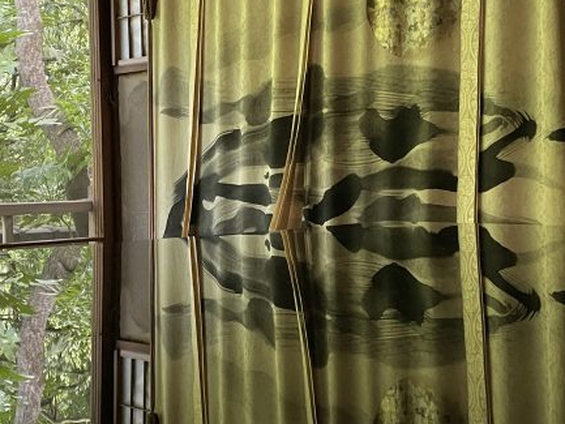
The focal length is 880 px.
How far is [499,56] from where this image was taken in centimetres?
284

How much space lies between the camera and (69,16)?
26.7 feet

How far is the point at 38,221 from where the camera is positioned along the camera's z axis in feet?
25.9

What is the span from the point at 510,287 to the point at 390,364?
489 millimetres

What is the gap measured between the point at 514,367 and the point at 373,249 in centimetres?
115

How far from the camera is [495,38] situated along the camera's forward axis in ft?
9.30

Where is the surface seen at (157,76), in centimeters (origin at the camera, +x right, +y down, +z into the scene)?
(-57, -61, 388)

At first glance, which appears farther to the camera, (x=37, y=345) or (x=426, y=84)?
(x=426, y=84)

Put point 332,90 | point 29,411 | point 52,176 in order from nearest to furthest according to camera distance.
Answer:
point 29,411 → point 332,90 → point 52,176

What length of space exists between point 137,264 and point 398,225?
1132mm

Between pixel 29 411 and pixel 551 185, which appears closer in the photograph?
pixel 29 411

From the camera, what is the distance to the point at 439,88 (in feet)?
9.96

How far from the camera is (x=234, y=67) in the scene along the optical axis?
11.8 feet

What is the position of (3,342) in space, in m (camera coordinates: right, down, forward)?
(-0.38, 0.18, 1.18)

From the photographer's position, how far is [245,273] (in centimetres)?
176

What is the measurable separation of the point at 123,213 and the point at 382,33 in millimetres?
1768

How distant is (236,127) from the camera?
11.8 ft

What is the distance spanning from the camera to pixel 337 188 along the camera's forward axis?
10.8ft

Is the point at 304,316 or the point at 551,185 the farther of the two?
the point at 551,185

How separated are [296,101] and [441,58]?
0.61 m

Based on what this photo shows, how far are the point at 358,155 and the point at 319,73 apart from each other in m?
0.36

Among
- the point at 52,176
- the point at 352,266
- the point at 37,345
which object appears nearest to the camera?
the point at 37,345

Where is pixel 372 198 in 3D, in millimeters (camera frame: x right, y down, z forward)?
(319, -50, 3201)
